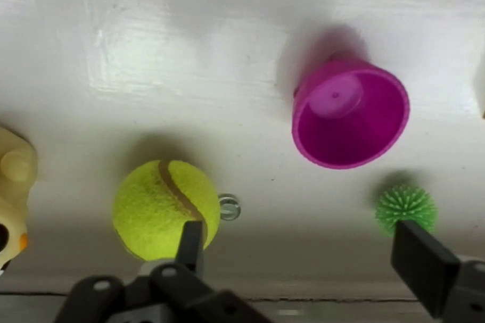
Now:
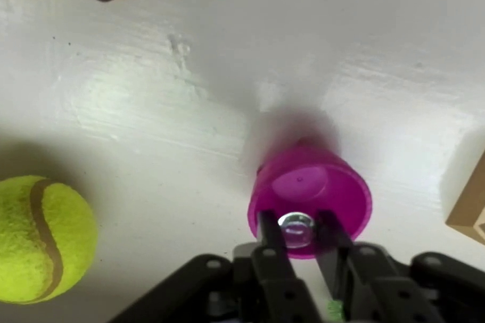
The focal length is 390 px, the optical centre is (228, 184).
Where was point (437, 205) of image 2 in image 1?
[472, 101]
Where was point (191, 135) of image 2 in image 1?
[227, 68]
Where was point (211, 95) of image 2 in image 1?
[240, 25]
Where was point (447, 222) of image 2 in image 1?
[484, 116]
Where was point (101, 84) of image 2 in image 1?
[138, 32]
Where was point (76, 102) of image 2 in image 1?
[119, 55]
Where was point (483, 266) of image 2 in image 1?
out of view
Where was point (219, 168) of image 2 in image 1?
[256, 97]
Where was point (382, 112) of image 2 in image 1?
[408, 12]
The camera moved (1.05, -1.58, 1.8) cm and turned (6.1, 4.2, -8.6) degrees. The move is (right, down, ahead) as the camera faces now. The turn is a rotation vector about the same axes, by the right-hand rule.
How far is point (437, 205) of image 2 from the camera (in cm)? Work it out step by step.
Same point in image 1: (472, 101)
Lens distortion: small
With the camera's turn undone = (472, 101) rotated by (-6.1, -4.2, 8.6) degrees = (437, 179)
Parallax in y = 179 - 205 = -26 px
Pixels from centre = 179 - 184 = -5 px
Depth = (focal length * move down - pixels from centre * move ahead) / parallax = (390 * (-1.58) - (-5) * 1.8) / (-26) = (-616.2 - (-9)) / (-26) = -607.2 / (-26) = 23.4 cm
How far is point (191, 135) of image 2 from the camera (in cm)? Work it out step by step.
Same point in image 1: (227, 68)
Lens distortion: small
With the camera's turn undone = (227, 68) rotated by (-6.1, -4.2, 8.6) degrees = (213, 111)
Parallax in y = 111 - 135 = -24 px
Pixels from centre = 111 - 184 = -73 px
Depth = (focal length * move down - pixels from centre * move ahead) / parallax = (390 * (-1.58) - (-73) * 1.8) / (-24) = (-616.2 - (-131.4)) / (-24) = -484.8 / (-24) = 20.2 cm
